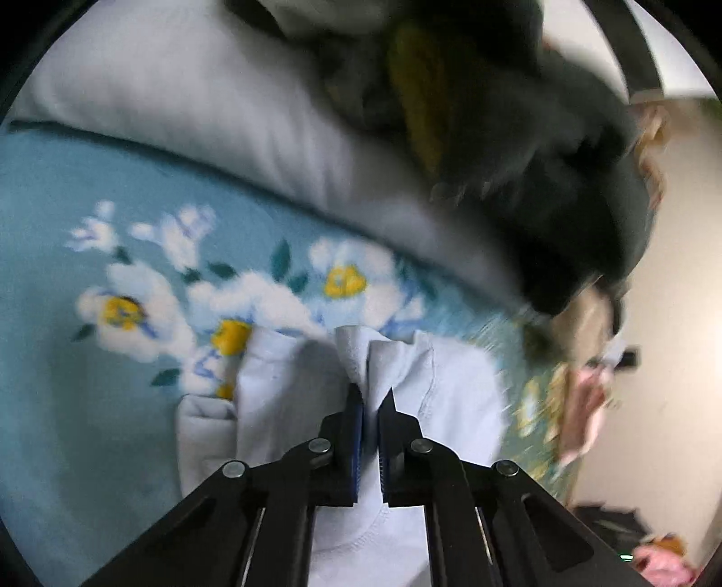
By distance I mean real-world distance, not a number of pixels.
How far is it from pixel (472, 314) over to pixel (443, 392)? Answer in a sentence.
As the crow flies, pixel (472, 314) to pixel (443, 392) is 81 mm.
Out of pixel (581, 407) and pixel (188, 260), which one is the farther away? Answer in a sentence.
Ranking pixel (581, 407) and pixel (188, 260) by depth, the farther comes out as pixel (581, 407).
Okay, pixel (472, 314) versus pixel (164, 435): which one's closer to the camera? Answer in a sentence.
Checking pixel (472, 314) against pixel (164, 435), the one with less depth is pixel (164, 435).
